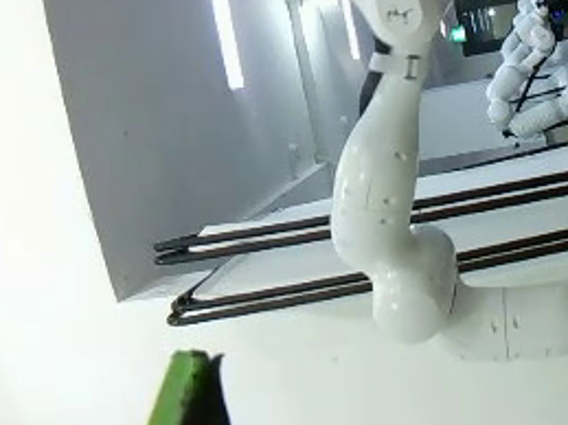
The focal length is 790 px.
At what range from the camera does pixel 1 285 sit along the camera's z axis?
2765 mm

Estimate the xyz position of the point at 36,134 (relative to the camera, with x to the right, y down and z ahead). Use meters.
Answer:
(-0.844, -0.243, 2.565)

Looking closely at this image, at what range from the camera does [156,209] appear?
2918 mm

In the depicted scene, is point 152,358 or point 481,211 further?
point 152,358

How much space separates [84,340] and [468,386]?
1350 millimetres

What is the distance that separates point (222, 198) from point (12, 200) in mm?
983

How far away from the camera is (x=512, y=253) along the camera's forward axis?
1.740 meters

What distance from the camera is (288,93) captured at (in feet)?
13.342

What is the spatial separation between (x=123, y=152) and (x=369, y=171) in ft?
6.261

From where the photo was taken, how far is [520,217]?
1.789m

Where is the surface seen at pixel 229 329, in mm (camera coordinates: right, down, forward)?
(-150, 310, 2069)

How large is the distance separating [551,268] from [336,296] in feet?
1.720

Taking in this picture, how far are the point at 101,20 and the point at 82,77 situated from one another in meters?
0.256

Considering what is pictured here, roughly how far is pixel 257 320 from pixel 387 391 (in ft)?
1.240

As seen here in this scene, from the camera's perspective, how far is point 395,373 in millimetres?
1972

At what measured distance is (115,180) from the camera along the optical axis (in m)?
2.722

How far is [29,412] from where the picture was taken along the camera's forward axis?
271.6 centimetres

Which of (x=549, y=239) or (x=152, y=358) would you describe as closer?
(x=549, y=239)

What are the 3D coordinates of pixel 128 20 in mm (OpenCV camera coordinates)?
(-607, -707, 2889)

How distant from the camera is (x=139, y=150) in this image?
9.390 feet
